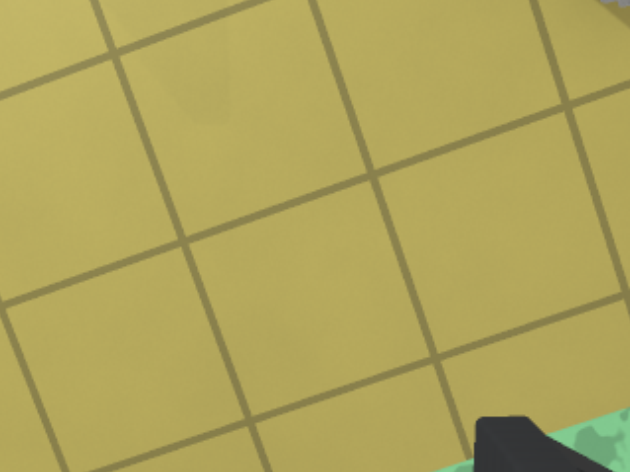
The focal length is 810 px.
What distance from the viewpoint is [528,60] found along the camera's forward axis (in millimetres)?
177

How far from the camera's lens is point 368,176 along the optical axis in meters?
0.178

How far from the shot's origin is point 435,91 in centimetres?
17.6

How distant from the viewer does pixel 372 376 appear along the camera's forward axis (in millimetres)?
186

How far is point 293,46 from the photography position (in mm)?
170

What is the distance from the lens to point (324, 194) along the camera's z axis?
17.7 cm

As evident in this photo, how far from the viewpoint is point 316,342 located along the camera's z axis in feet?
0.602

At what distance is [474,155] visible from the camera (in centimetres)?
18.0

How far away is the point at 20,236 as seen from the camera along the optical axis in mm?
171
